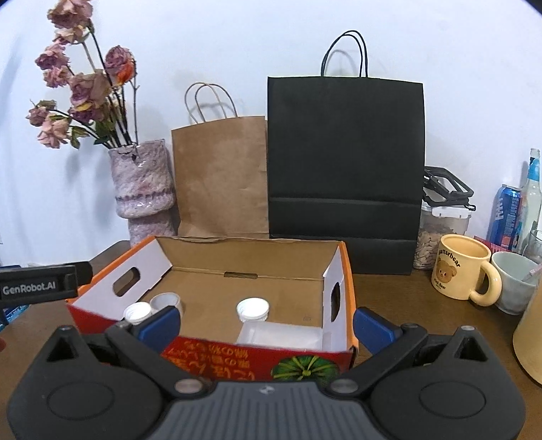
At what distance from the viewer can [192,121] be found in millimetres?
530

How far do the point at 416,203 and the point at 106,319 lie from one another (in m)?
0.455

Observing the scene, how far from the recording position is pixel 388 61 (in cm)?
41.6

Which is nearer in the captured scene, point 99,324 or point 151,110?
point 99,324

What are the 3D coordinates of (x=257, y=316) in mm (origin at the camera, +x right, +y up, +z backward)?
(-17, -118, -309)

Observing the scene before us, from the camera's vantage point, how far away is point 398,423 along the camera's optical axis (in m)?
0.037

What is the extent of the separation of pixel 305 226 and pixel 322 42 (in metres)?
0.365

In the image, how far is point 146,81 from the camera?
1.684 ft

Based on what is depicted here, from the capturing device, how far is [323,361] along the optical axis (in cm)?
18.7

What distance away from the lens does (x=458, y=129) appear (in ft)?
1.394

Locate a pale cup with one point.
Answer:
(515,283)

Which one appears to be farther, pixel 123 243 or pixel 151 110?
pixel 123 243

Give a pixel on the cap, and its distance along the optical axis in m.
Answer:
[138, 312], 0.313 m

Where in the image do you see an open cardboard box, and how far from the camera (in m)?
(210, 270), 0.449 m

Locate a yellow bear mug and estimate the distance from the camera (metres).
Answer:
(463,272), 0.315 metres

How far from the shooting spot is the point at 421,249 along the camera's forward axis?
41.5cm

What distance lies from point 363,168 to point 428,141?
20.1 cm

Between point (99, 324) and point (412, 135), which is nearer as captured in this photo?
point (99, 324)

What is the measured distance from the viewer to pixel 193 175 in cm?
50.7

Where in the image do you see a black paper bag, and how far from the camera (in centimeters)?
[345, 174], 39.9 centimeters

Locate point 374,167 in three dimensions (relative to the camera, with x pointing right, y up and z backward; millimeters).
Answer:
(160, 83, -385)

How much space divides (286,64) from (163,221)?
0.408m

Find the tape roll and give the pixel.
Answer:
[165, 302]
